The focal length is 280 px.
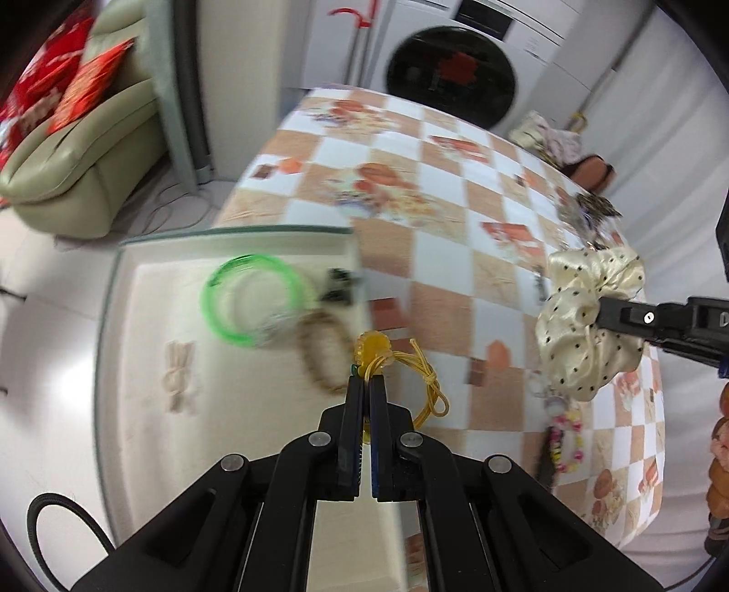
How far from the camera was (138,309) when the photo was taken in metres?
0.182

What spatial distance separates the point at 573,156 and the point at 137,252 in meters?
1.200

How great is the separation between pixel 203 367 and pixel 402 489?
17.6 centimetres

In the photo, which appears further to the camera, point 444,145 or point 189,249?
point 444,145

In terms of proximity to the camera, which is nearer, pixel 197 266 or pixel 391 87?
pixel 197 266

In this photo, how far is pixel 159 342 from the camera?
0.583 feet

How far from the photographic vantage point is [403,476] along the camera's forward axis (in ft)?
0.226

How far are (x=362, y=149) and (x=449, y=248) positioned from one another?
17.5 centimetres

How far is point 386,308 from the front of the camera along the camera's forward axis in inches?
9.48

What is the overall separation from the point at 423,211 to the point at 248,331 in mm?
221

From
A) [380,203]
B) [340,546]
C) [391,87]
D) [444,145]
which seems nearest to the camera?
[340,546]

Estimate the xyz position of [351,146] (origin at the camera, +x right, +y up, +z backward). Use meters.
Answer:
(-0.022, 0.213, -0.318)

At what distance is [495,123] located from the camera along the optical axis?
84.4cm

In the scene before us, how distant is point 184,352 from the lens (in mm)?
181

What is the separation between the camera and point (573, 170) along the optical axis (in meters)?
0.656

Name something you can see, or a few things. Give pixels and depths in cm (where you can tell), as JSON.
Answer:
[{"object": "yellow hair tie", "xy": [387, 364]}, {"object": "green bangle", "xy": [250, 298]}, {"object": "beaded bracelet", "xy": [564, 440]}, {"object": "washing machine", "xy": [450, 74]}, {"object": "desk", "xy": [461, 255], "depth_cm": 28.5}, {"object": "brown bead bracelet", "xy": [313, 362]}]

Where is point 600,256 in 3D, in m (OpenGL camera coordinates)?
(0.135, 0.032, -0.119)

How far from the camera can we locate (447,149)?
1.199ft
